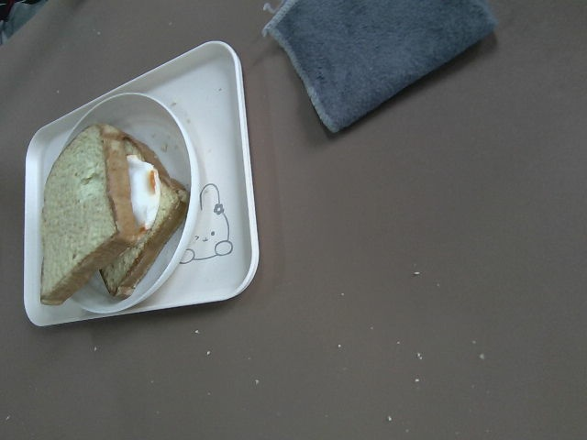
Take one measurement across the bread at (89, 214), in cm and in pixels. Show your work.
Real size ≈ 13.7 cm
Opposite edges: (89, 277), (91, 125)
Size in the image = √((91 − 89)² + (277 − 125)²) = 152 px
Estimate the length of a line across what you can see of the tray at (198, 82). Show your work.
Real size ≈ 22.6 cm
Opposite edges: (123, 85), (145, 311)
Size in the image = √((145 − 123)² + (311 − 85)²) = 227 px
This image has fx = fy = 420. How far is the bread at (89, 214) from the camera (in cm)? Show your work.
Distance = focal length × real size / size in the image = 420 × 13.7 / 152 = 37.9 cm
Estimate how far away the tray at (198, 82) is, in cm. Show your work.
Distance = focal length × real size / size in the image = 420 × 22.6 / 227 = 41.8 cm
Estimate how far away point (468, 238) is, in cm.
25.8
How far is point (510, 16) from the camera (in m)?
0.262
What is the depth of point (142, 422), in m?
0.371
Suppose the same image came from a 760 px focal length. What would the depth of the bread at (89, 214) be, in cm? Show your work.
Distance = focal length × real size / size in the image = 760 × 13.7 / 152 = 68.5 cm
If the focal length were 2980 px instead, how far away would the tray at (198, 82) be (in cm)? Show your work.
Distance = focal length × real size / size in the image = 2980 × 22.6 / 227 = 296.7 cm
